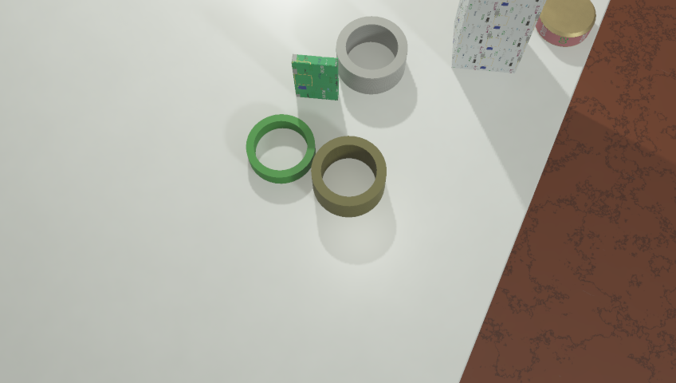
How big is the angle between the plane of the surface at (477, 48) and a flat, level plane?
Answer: 90°.
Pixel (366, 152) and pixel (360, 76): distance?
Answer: 11.5 cm.
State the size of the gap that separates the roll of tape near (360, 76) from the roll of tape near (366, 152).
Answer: 9.2 cm.
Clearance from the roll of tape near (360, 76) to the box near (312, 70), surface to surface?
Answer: 1.7 cm.
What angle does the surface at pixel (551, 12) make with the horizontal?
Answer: 0°.
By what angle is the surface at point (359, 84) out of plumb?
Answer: 0°.
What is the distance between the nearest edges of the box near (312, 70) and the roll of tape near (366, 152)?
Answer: 8.0 cm.
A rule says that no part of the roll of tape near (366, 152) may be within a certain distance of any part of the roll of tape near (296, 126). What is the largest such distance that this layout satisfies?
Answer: 0.8 cm.
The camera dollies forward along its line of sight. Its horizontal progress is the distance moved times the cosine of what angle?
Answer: 70°.
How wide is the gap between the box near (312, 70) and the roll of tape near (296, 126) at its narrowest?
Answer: 4.2 cm.
